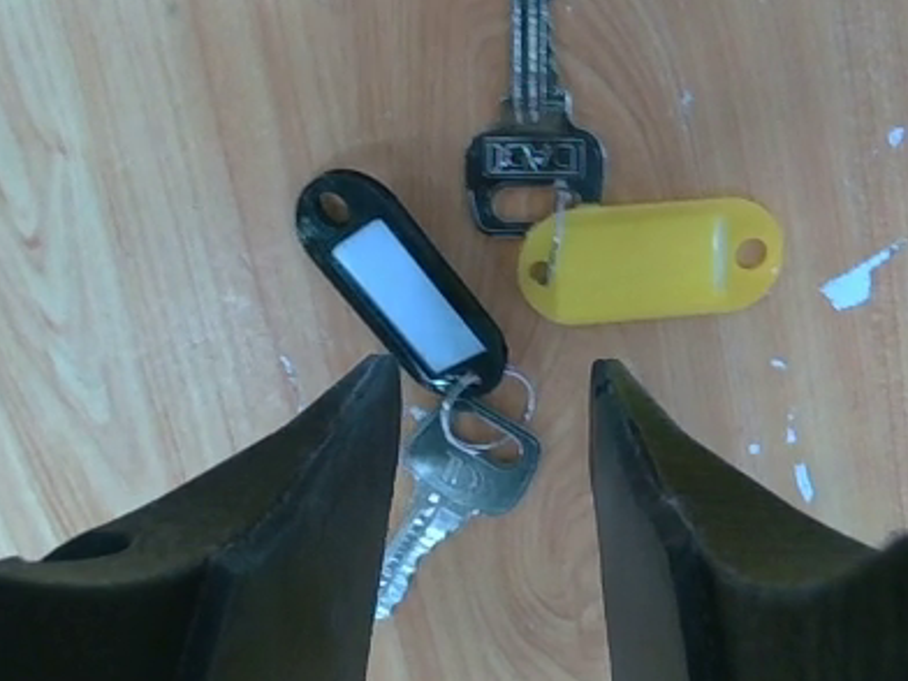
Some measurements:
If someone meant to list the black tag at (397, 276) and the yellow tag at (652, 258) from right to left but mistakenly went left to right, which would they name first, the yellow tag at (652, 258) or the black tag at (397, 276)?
The black tag
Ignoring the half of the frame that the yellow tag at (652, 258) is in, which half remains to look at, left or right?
Left
